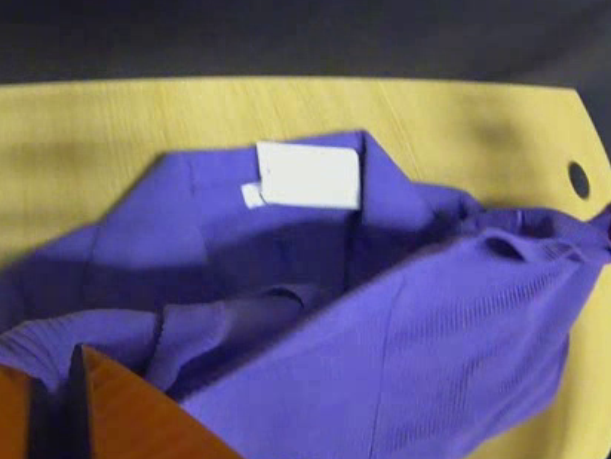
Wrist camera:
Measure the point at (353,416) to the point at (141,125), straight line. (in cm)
They're about 28.7 cm apart.
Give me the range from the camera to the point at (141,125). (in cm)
Somewhere near 33.7 cm.
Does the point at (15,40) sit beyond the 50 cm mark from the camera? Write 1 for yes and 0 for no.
0
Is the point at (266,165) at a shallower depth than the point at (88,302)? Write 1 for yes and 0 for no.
0
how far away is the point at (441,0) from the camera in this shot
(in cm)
Maybe 29.2 cm.
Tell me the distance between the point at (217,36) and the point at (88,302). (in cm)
About 21.3 cm apart.
